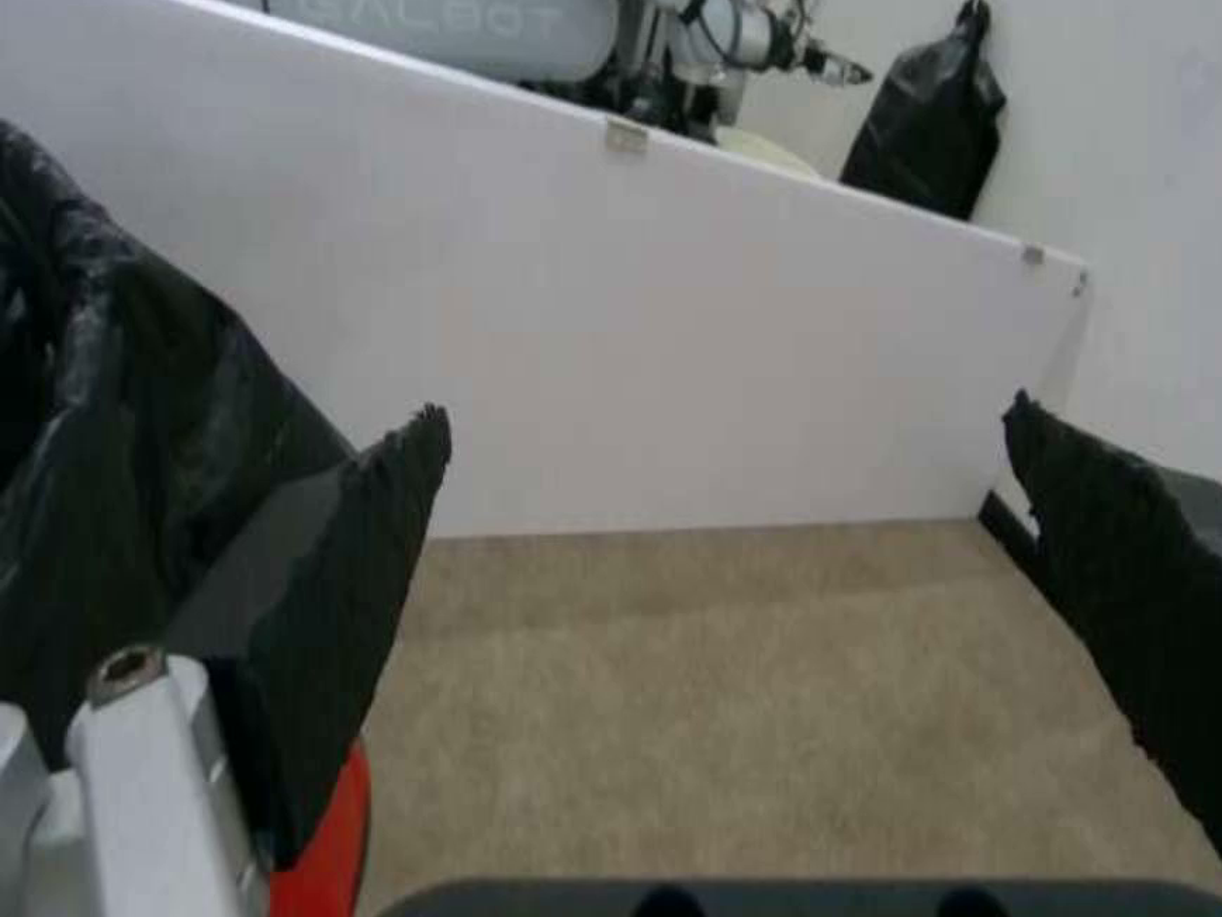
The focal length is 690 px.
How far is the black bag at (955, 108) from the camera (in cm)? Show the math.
Physical size: about 24.1 cm
Endpoints: (885, 80), (995, 124)
Size in pixels = sqrt((995 - 885)^2 + (124 - 80)^2) = 118 px
Distance = focal length * physical size / size in pixels = 690 * 24.1 / 118 = 140.9 cm
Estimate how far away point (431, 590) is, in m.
0.721
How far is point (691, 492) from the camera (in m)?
0.913
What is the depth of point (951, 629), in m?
1.008
